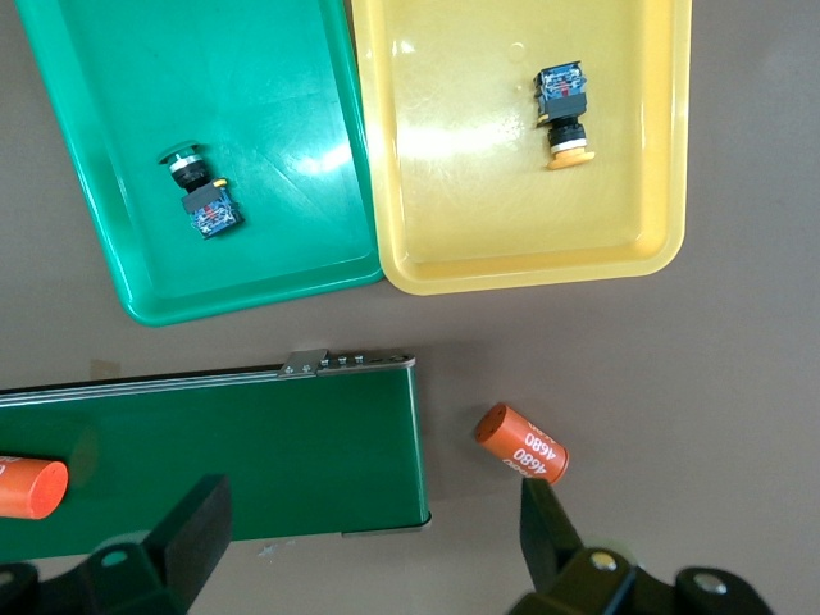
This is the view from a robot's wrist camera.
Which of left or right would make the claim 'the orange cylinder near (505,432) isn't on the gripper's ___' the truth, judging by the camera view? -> Left
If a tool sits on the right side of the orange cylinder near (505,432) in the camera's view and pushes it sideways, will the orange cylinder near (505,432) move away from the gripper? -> No
